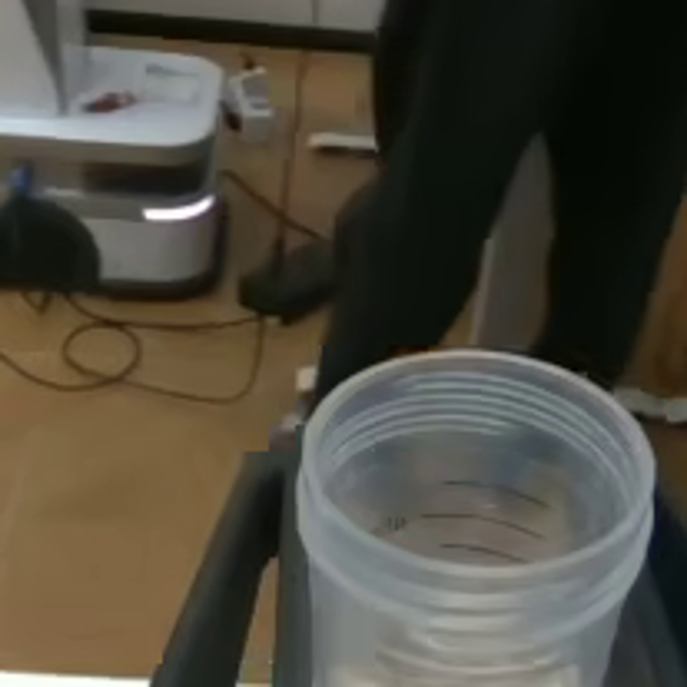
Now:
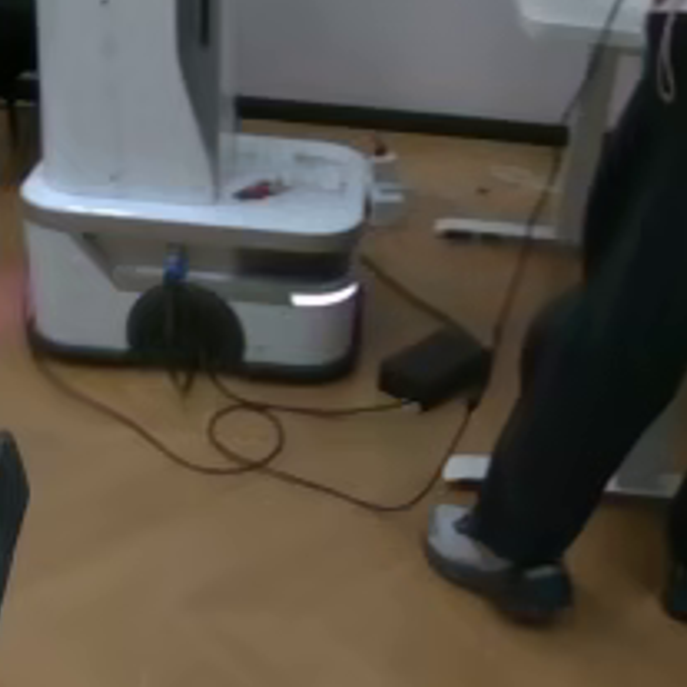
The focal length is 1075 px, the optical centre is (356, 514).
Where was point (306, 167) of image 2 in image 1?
[159, 79]
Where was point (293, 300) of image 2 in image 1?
[145, 214]
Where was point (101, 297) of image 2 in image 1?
out of view
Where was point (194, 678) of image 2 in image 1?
[36, 587]
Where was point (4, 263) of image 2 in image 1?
out of view
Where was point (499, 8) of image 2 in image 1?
out of view
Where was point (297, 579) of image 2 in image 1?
[145, 489]
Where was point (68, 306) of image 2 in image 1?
out of view
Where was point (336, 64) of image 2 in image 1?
out of view
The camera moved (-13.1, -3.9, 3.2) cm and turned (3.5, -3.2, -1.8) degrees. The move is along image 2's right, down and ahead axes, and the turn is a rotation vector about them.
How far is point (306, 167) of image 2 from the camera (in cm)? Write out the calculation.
Same point in image 1: (159, 79)
Lens distortion: small
With the camera's turn undone = (159, 79) rotated by (-3.5, 3.2, 1.8) degrees = (236, 152)
Parallax in x = 236 − 306 = -70 px
Pixels from centre = 236 − 356 = -120 px
Depth = (focal length × move right − pixels from centre × move ahead) ÷ parallax = (1075 × (-13.1) − (-120) × 3.2) ÷ (-70) = (-14082.5 − (-384)) ÷ (-70) = -13698.5 ÷ (-70) = 195.7 cm
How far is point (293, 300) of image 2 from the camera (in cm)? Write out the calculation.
Same point in image 1: (145, 214)
Lens distortion: small
With the camera's turn undone = (145, 214) rotated by (-3.5, 3.2, 1.8) degrees = (218, 281)
Parallax in x = 218 − 293 = -75 px
Pixels from centre = 218 − 356 = -138 px
Depth = (focal length × move right − pixels from centre × move ahead) ÷ parallax = (1075 × (-13.1) − (-138) × 3.2) ÷ (-75) = (-14082.5 − (-441.6)) ÷ (-75) = -13640.9 ÷ (-75) = 181.9 cm
